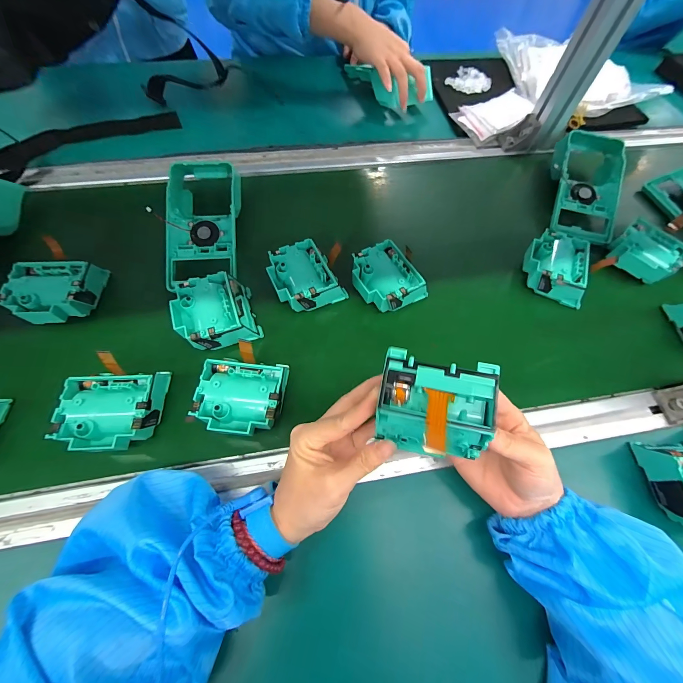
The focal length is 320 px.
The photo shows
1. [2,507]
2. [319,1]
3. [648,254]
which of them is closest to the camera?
[2,507]

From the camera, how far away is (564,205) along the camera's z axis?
0.446 metres

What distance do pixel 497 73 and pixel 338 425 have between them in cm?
77.0

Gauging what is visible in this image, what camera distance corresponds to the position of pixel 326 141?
1.676 feet

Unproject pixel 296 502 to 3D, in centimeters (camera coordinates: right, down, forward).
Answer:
(-3.2, 11.3, 22.2)

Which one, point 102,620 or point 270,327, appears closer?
point 102,620

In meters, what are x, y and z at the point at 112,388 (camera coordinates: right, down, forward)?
(-0.210, 0.043, 0.289)

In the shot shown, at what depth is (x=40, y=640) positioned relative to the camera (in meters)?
0.189

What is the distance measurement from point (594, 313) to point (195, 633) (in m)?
0.498

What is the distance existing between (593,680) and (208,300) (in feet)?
1.380

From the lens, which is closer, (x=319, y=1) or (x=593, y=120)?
(x=319, y=1)

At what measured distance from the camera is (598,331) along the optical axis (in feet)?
1.276

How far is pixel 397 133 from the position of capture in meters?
0.534

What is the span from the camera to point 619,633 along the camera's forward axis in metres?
0.204

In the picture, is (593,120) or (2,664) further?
(593,120)

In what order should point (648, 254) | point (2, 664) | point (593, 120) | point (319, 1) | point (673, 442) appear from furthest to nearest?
point (593, 120), point (319, 1), point (648, 254), point (673, 442), point (2, 664)

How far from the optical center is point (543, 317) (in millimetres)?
395

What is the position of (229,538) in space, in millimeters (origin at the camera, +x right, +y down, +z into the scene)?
(-80, 139, 223)

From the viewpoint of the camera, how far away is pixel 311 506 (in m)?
0.216

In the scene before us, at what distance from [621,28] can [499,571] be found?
2.077 ft

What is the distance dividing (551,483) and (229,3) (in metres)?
0.704

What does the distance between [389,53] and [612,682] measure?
71.0cm

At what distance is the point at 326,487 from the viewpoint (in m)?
0.213
